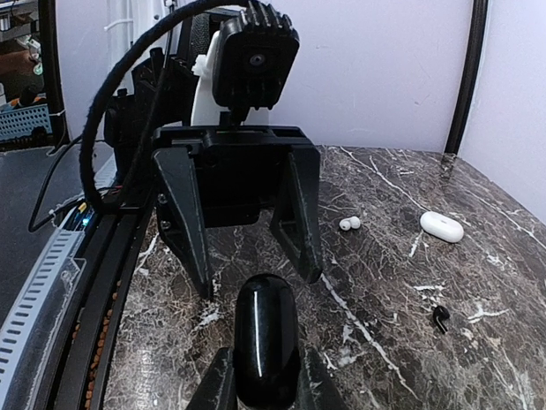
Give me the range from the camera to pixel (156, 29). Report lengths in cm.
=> 10.5 centimetres
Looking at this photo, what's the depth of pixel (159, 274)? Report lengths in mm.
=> 292 millimetres
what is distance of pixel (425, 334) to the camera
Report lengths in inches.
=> 9.6 inches
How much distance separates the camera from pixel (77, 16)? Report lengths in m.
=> 0.459 metres
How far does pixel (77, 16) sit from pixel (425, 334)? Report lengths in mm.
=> 792 millimetres
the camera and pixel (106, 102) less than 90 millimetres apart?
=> No
